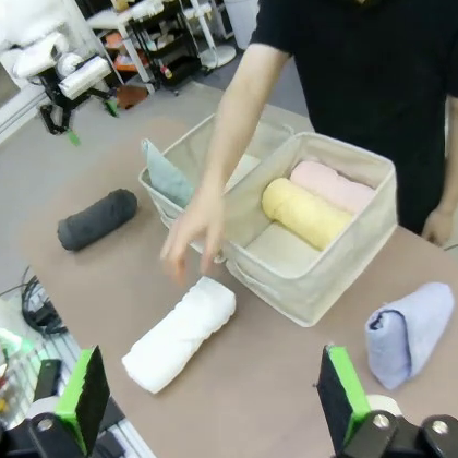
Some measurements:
Operator: For the quickest grab of the white towel @ (158, 357), should the gripper parked at the left or right edge of the picture be used?
Robot: left
Operator: Starting from the middle of the photo, should the arm slide right or left to touch the blue towel @ (406, 329)?
Robot: right
